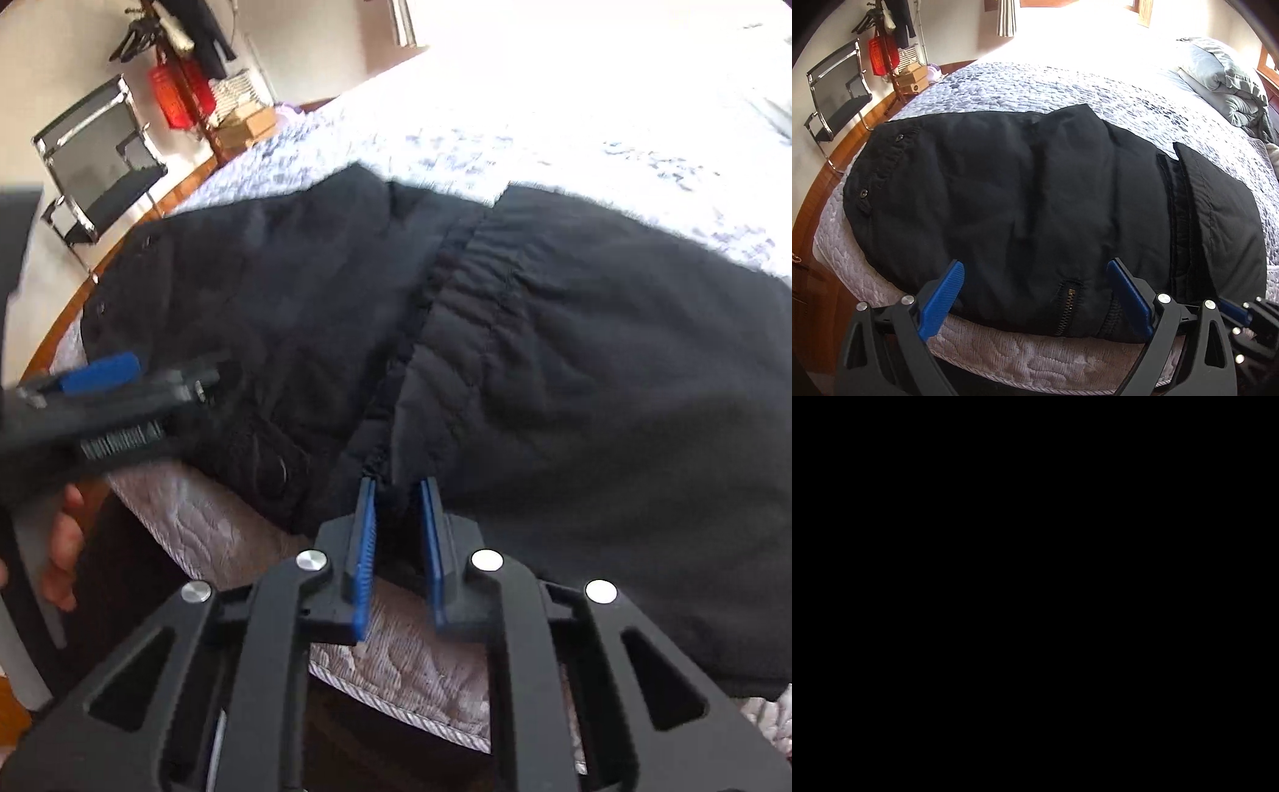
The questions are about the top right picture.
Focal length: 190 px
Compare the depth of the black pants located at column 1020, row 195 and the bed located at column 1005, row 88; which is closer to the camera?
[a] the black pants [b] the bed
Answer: [a]
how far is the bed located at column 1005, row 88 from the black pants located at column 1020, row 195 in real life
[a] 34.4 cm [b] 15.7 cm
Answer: [a]
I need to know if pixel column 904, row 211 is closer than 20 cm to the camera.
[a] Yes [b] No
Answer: [a]
